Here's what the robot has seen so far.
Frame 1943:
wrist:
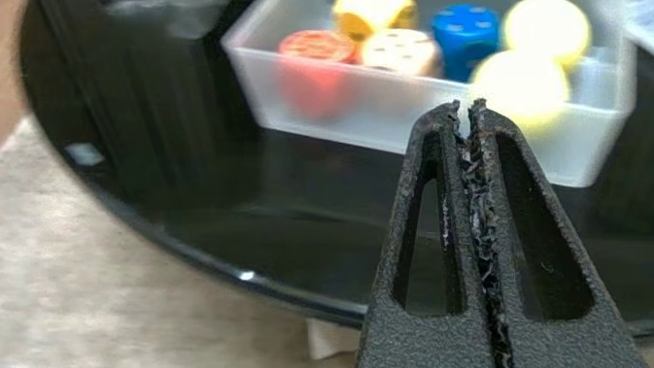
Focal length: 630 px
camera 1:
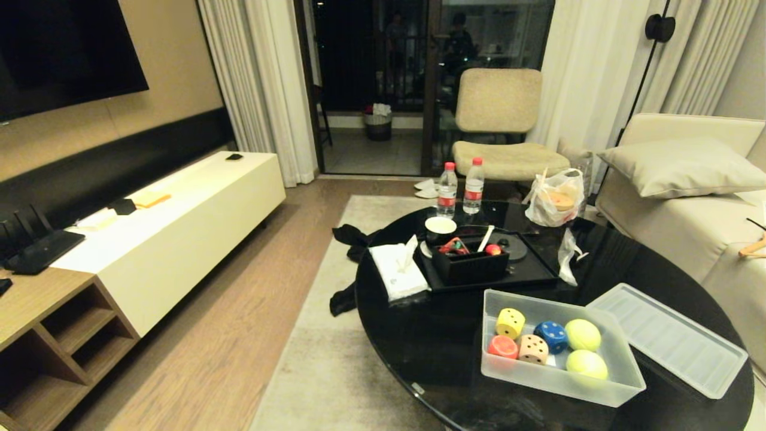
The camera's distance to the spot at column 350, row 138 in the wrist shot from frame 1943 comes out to 45.3 cm.
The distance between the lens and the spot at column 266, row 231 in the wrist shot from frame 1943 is 41.1 cm.
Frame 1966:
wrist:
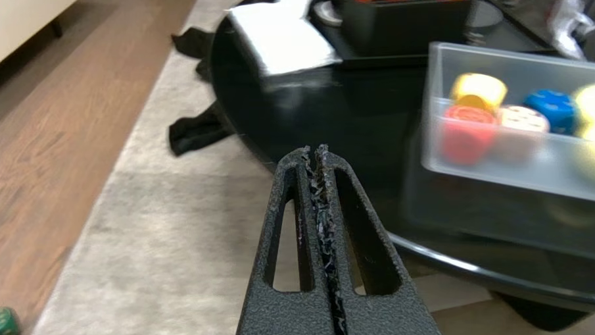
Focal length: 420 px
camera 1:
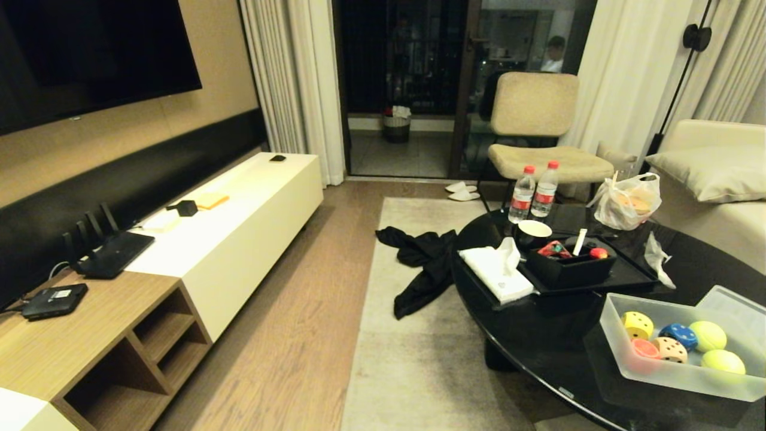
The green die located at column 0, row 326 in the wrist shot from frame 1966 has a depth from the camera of 69.5 cm.
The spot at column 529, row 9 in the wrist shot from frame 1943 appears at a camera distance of 45.4 cm.
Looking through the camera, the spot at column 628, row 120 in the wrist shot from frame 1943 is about 45.5 cm away.
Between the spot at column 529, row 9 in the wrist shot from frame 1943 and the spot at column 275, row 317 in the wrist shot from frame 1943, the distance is 54.1 cm.
